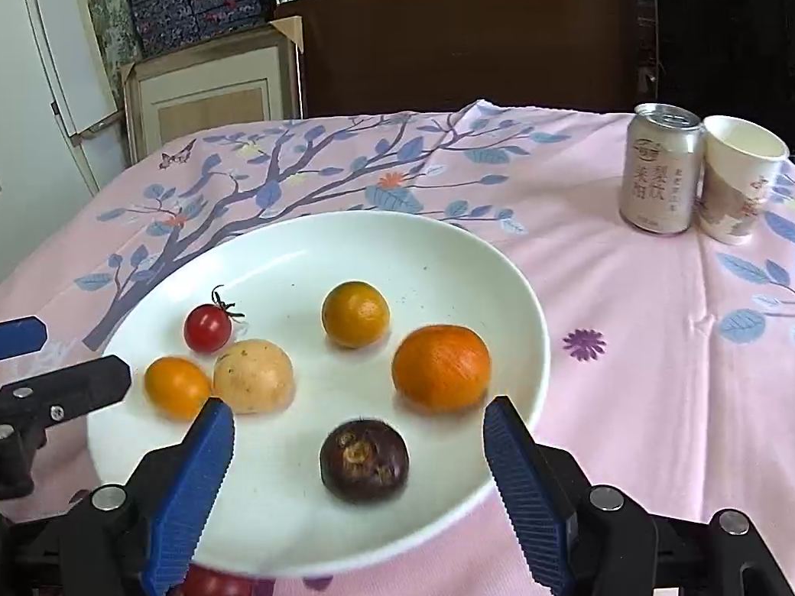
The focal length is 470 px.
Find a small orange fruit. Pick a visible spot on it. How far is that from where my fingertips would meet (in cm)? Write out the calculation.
Where the fingertips would meet: pixel (365, 415), depth ≈ 12.9 cm
Small orange fruit: pixel (440, 366), depth ≈ 20.4 cm
Ahead = object depth − fingertip depth = 20.4 − 12.9 = 7.5 cm
Right of the fingertips ≈ 3.4 cm
Down from the fingertips ≈ -0.1 cm
Total distance = √(ahead² + right² + down²) = √(7.5² + 3.4² + (-0.1)²) = 8.2 cm
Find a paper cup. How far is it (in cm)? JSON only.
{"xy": [746, 156], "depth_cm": 23.4}
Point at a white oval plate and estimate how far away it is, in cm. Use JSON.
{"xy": [274, 521], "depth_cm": 19.4}
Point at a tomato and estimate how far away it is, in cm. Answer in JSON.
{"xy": [206, 591], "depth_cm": 15.7}
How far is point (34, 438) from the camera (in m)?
0.11
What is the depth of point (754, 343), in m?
0.21
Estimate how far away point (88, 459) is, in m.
0.24
